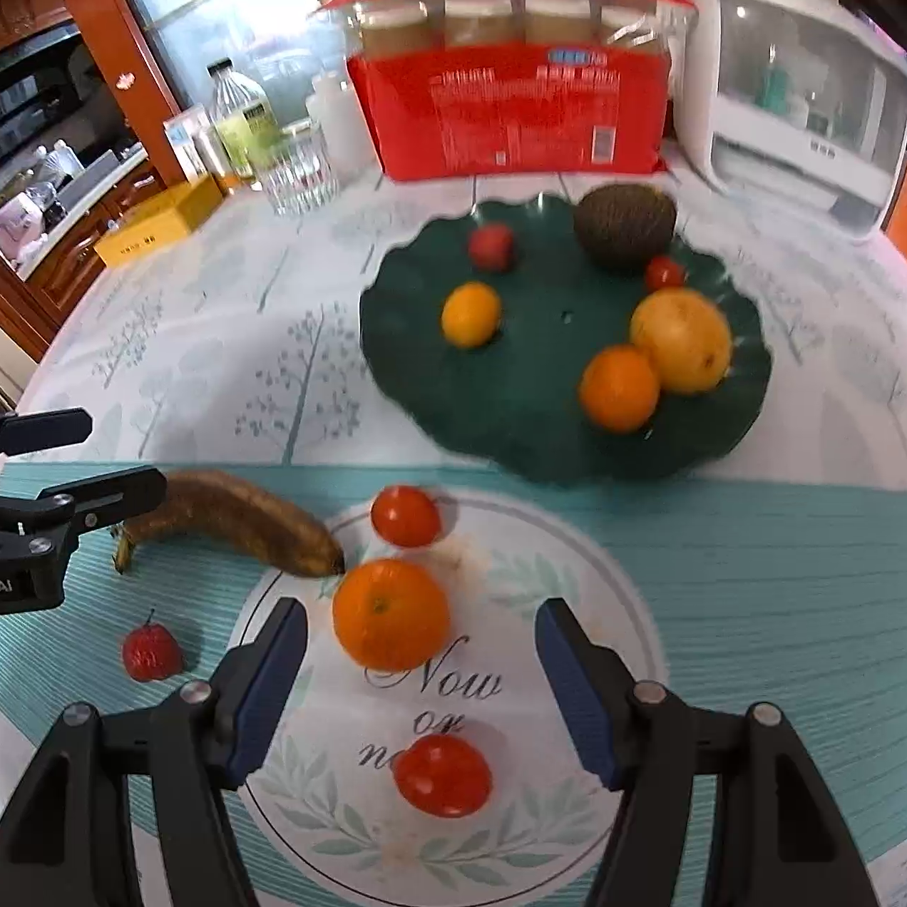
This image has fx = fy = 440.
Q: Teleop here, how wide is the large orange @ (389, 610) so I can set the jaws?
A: 4.4 cm
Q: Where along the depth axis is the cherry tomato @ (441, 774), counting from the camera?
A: 13.1 cm
